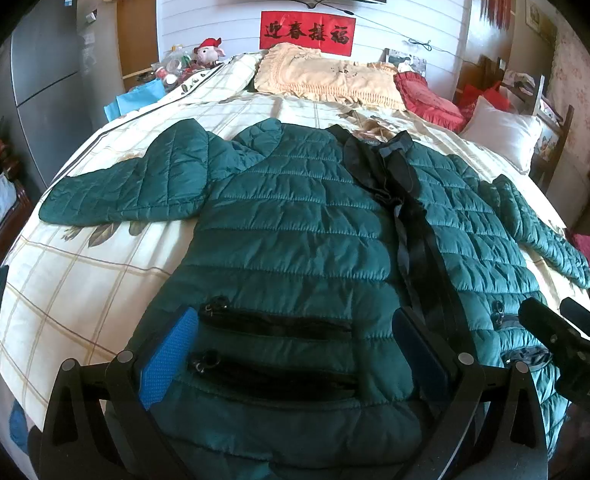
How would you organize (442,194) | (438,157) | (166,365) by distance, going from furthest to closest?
(438,157)
(442,194)
(166,365)

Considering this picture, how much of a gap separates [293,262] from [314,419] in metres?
0.12

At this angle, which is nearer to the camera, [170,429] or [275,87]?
[170,429]

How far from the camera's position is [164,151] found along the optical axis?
10.49 inches

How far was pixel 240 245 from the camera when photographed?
0.20 metres

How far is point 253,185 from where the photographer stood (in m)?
0.26

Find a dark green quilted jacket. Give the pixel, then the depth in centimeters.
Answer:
(298, 224), 22.2 centimeters

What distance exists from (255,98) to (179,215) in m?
0.59

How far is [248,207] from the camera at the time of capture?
0.769ft

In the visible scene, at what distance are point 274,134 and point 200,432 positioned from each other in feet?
1.25

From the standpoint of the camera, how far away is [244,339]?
0.15m

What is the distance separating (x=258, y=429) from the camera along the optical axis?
0.10 meters

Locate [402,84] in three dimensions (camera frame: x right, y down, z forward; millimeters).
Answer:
(518, -753, 870)

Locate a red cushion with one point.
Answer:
(427, 98)

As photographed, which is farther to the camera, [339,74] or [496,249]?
[339,74]

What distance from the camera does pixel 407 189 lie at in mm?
286

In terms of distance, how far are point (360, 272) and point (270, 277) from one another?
0.07 metres

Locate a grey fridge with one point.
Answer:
(42, 71)

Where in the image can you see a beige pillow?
(328, 77)

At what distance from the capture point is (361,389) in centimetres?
12.3

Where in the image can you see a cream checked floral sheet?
[88, 270]

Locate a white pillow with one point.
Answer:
[503, 133]

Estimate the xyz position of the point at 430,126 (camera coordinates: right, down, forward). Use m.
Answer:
(0.478, -0.402, 0.662)
